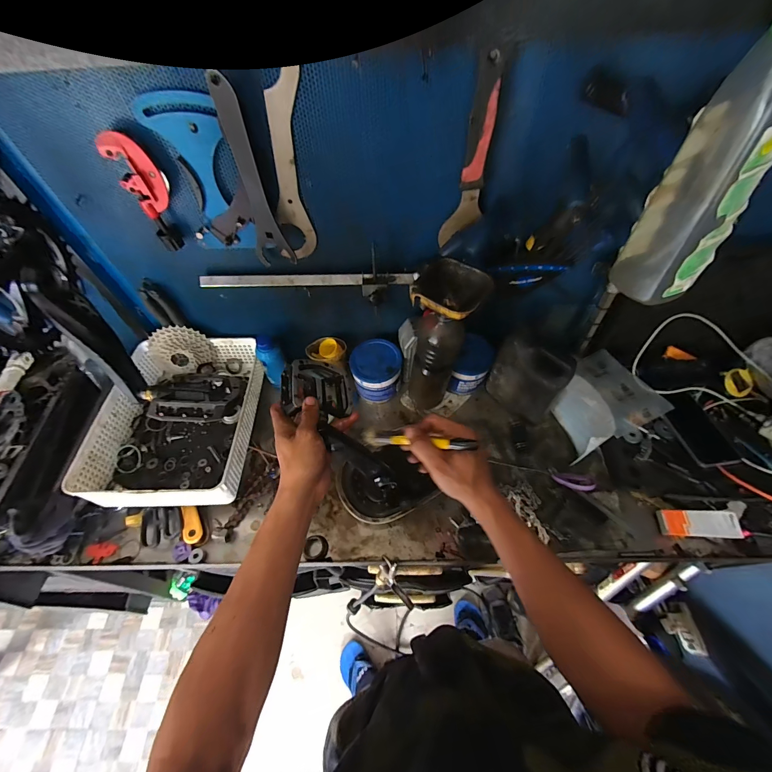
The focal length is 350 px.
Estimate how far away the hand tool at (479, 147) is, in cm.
45.0
